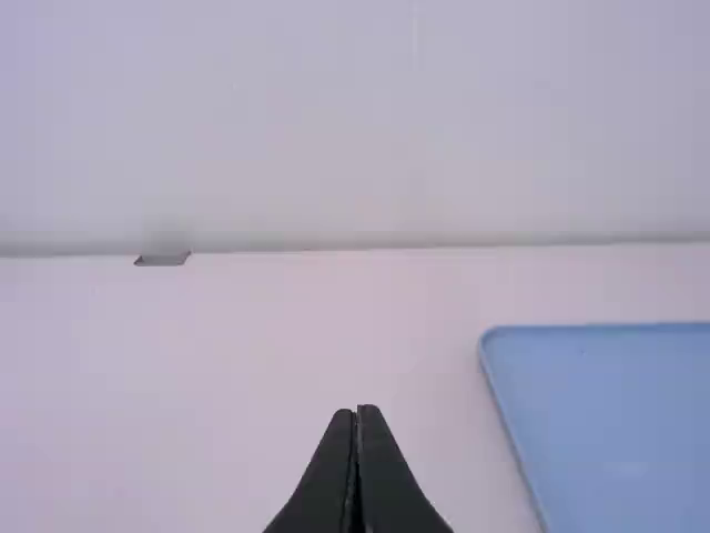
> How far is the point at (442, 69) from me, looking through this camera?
~495 millimeters
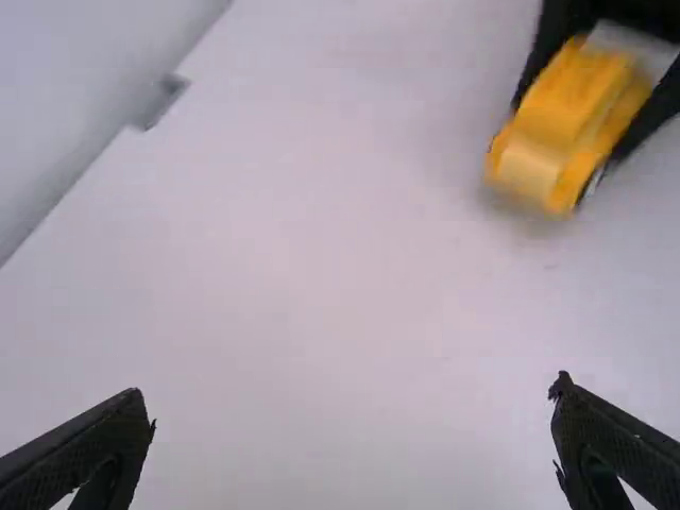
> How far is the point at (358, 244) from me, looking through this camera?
~281 millimeters
